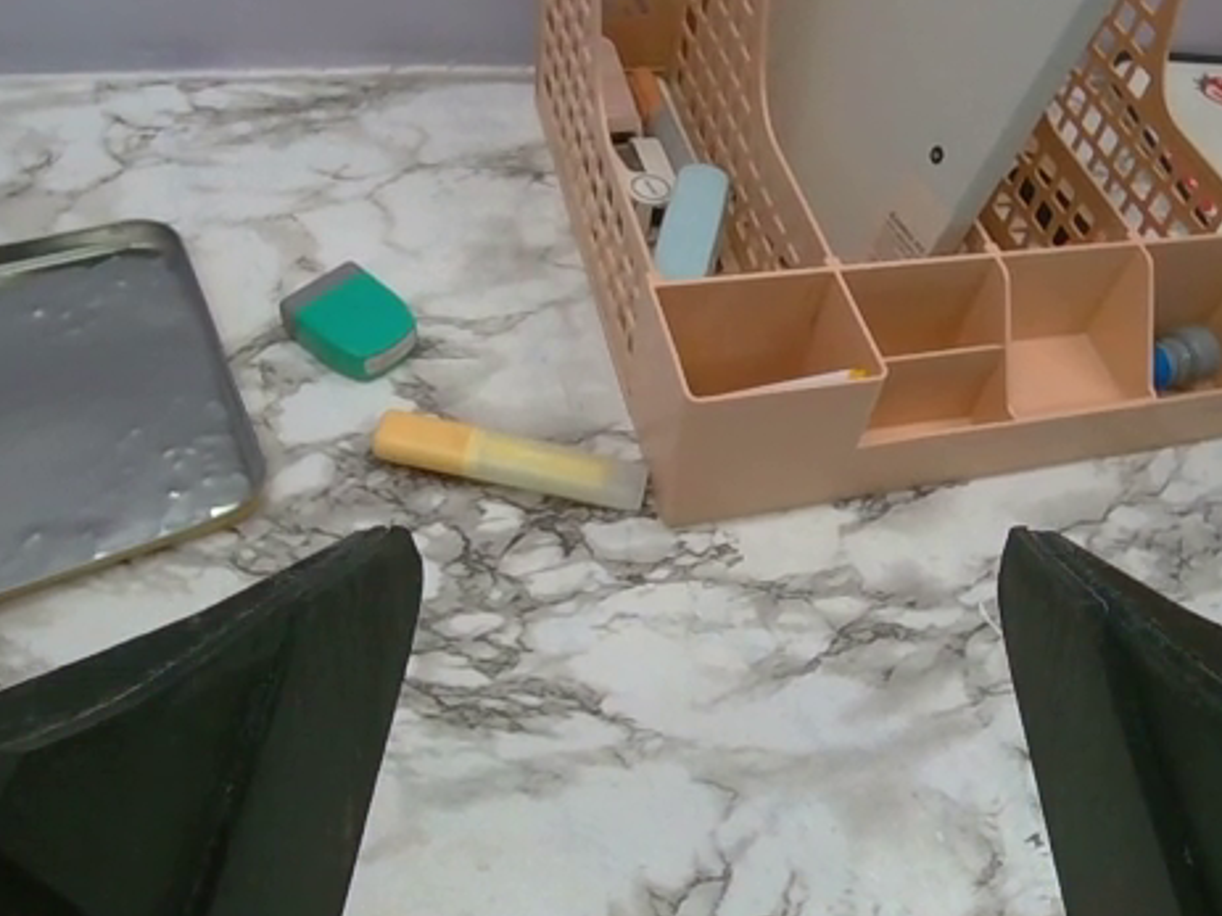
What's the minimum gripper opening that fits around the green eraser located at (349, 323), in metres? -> 0.058 metres wide.
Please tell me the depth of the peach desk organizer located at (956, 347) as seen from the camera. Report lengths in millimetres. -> The camera is 510 millimetres from the peach desk organizer located at (956, 347).
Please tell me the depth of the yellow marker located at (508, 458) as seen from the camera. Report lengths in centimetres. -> Somewhere near 44.5 centimetres.
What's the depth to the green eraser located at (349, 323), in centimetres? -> Somewhere near 47.3 centimetres.
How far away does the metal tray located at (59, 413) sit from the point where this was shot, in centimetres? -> I'd estimate 43.6 centimetres.
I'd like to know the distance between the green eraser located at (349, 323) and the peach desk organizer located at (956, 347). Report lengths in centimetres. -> Approximately 28.8 centimetres.
